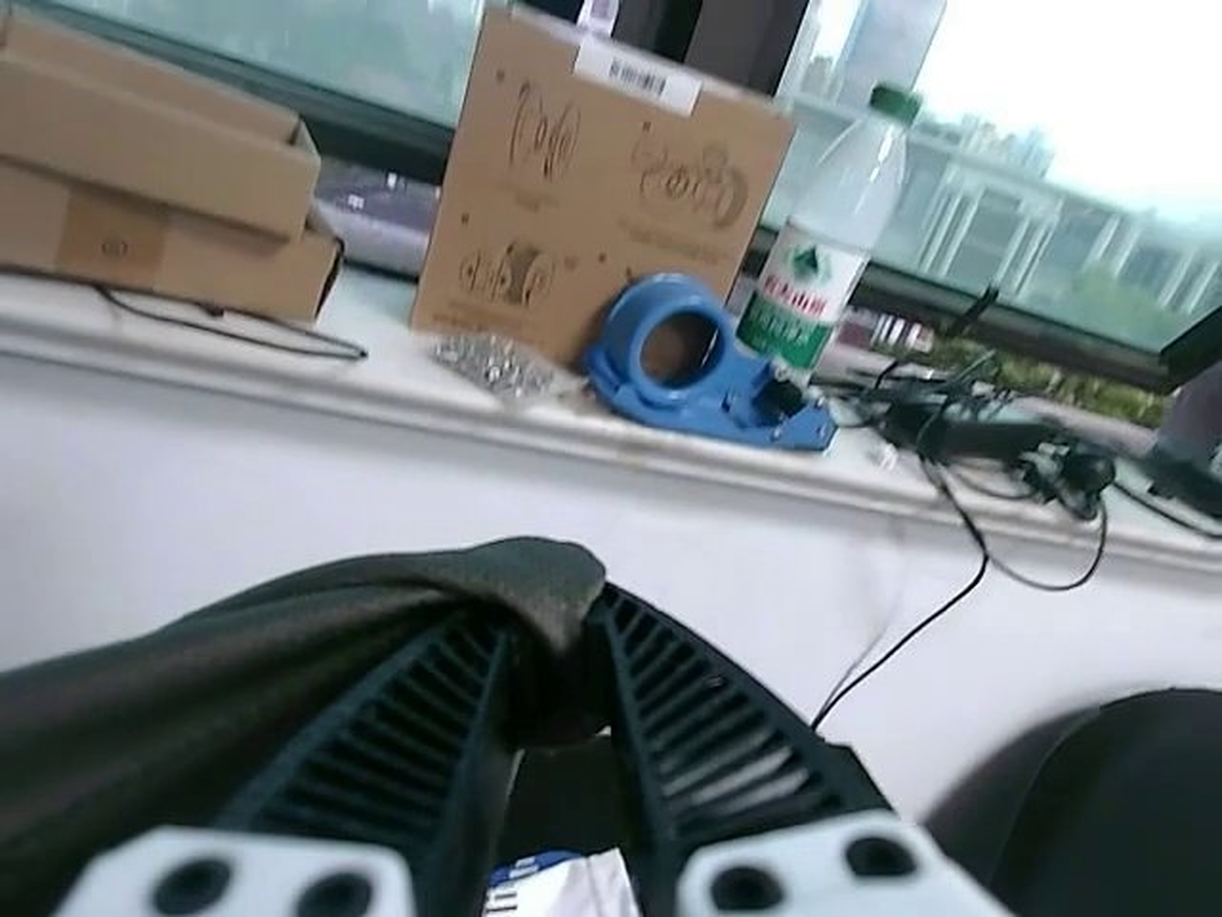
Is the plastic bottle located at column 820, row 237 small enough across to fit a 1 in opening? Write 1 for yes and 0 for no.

0

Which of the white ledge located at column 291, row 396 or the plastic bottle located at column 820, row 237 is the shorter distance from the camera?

the white ledge

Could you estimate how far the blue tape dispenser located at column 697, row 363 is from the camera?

about 58.0 cm

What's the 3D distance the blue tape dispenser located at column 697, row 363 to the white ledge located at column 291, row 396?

about 25.8 cm

